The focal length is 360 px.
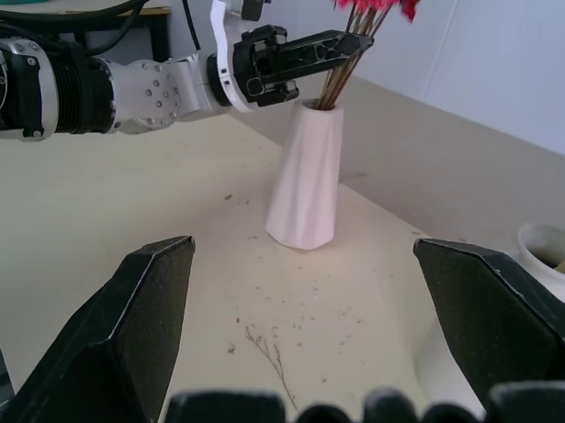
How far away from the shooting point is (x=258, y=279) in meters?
0.344

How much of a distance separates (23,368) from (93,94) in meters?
0.201

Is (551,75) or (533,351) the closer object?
(533,351)

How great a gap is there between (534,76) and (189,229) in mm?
626

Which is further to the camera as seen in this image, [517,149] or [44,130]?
[517,149]

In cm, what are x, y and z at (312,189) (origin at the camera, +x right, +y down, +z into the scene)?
(2.8, -2.0, 33.9)

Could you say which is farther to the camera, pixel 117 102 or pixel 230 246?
pixel 230 246

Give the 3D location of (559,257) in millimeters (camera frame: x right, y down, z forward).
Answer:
(156, 26, 206)

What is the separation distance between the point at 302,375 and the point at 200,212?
0.217 meters

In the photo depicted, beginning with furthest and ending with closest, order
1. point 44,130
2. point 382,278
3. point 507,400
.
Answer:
point 382,278
point 44,130
point 507,400

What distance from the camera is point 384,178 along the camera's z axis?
513 millimetres

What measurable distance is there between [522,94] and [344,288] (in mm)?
545

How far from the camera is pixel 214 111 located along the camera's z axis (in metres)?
0.332

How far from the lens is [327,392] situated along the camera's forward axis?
264 mm

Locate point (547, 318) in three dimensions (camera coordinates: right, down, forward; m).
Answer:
(0.045, 0.018, 0.062)

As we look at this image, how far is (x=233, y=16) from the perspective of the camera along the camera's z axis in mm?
287

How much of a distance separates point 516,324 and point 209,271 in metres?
0.303

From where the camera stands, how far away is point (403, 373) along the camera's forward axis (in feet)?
0.923

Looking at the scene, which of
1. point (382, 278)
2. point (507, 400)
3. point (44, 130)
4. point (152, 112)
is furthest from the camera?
point (382, 278)

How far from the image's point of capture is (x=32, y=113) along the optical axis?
23.0 centimetres

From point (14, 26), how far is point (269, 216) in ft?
0.828

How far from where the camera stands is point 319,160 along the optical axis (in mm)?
324

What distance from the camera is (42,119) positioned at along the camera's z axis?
23.6 cm
